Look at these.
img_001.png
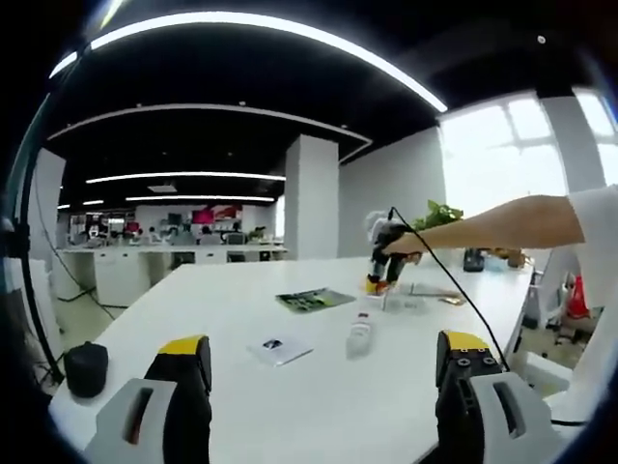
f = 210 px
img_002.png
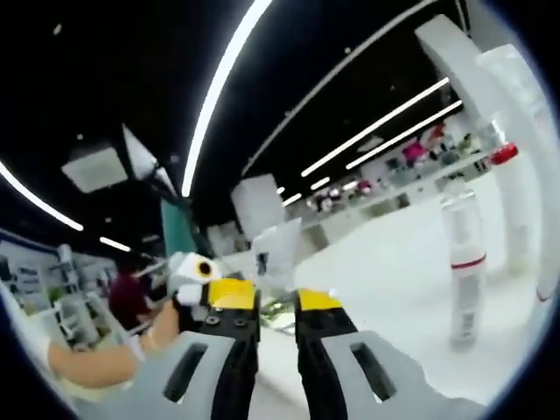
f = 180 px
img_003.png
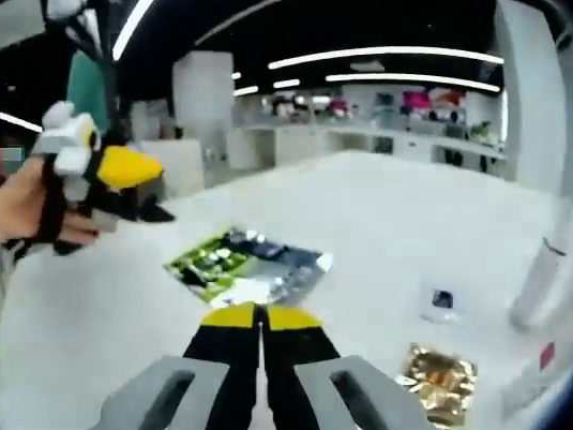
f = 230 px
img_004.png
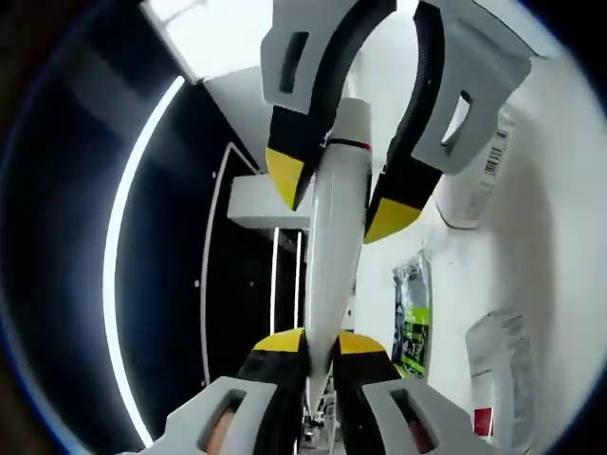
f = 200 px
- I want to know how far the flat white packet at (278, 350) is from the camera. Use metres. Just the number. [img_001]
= 0.24
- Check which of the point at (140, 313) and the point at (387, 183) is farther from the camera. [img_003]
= point at (387, 183)
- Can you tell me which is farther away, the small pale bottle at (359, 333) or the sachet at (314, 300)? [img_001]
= sachet
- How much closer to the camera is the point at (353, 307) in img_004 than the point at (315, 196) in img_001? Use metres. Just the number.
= 0.91
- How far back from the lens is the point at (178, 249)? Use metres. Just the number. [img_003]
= 0.27
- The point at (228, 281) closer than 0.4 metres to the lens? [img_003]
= yes
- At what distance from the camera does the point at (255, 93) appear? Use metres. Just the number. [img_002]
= 2.39
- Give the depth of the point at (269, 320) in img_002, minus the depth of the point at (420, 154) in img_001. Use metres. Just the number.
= -2.23
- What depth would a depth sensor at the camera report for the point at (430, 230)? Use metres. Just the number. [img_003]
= 0.29
